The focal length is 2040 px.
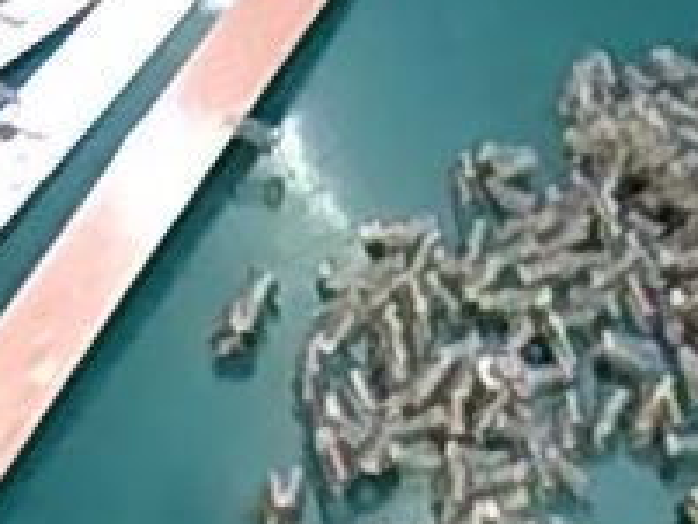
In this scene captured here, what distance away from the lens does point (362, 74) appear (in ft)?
1.444

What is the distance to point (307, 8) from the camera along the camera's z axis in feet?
1.473

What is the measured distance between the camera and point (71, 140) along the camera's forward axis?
42.8 cm

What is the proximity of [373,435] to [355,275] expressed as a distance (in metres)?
0.040

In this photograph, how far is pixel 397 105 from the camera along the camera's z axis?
430mm

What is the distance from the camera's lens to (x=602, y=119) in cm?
42.2

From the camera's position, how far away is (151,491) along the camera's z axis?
366 millimetres

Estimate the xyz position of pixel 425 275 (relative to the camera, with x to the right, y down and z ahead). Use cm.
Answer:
(1.5, 0.3, 39.5)

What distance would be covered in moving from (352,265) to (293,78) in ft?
0.195

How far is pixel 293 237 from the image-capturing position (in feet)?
1.341

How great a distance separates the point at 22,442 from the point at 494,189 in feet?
0.363

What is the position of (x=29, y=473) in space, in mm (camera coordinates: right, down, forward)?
(-57, 38, 364)

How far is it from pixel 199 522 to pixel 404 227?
0.253 ft

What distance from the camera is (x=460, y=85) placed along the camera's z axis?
0.434m

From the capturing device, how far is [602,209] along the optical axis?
0.406 m

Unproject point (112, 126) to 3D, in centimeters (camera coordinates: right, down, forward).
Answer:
(-4.9, -2.8, 42.4)
